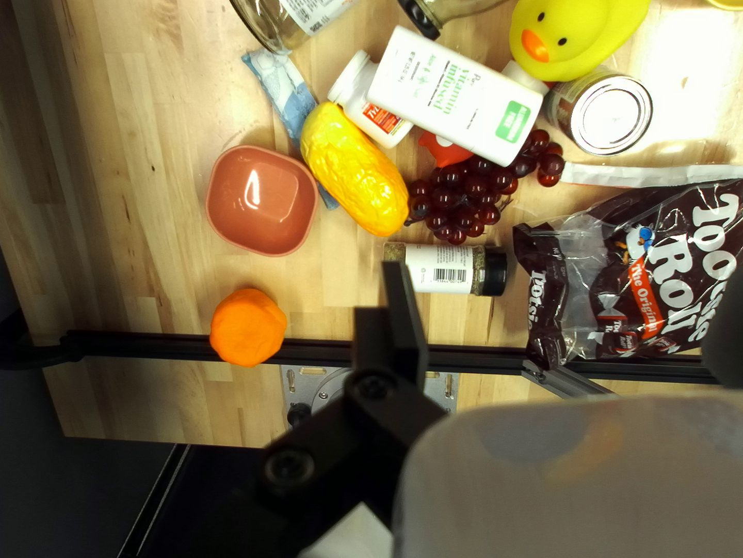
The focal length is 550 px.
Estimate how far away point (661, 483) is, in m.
0.066
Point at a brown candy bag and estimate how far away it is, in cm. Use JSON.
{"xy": [629, 262], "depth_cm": 43.9}
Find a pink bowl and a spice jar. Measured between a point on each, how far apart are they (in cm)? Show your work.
Pink bowl: pixel (261, 204), depth ~ 49.6 cm
Spice jar: pixel (447, 268), depth ~ 46.8 cm
Offset across the image ~ 17.3 cm
Depth offset = 49.6 - 46.8 = 2.8 cm
Distance = sqrt(offset across the image**2 + depth offset**2) = sqrt(17.3**2 + 2.8**2) = 17.5 cm
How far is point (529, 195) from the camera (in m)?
0.474
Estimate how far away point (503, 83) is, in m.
0.380
